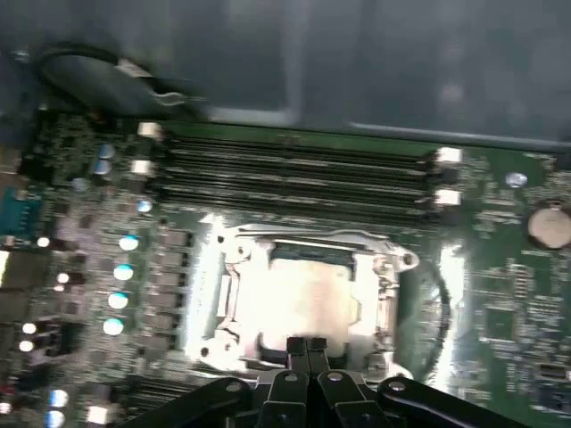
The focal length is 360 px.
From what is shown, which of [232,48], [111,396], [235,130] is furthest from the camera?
[235,130]

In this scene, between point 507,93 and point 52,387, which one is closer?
point 507,93

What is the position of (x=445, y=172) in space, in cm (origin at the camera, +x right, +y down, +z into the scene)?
(7.6, -2.1, 16.4)

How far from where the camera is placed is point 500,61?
12.1 centimetres

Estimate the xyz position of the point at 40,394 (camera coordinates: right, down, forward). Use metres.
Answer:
(-0.120, 0.087, 0.173)

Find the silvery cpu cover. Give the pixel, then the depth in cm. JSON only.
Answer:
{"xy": [384, 277], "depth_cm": 16.8}

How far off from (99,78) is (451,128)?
169 millimetres

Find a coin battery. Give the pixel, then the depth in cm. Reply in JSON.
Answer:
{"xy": [549, 222], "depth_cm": 16.8}

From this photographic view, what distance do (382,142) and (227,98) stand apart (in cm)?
8.2

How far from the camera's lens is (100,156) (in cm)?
19.0

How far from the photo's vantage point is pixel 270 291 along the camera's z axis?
0.169 m

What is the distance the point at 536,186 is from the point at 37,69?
23.7 cm

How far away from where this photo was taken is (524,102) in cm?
14.3

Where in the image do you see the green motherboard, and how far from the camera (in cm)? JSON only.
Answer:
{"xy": [508, 294], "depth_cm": 16.9}

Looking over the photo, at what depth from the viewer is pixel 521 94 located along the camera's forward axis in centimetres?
13.9

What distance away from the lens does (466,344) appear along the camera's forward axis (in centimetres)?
16.6

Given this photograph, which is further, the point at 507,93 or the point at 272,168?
the point at 272,168

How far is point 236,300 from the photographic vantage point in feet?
0.562

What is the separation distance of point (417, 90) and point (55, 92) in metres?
0.163

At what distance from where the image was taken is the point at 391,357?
0.536 feet
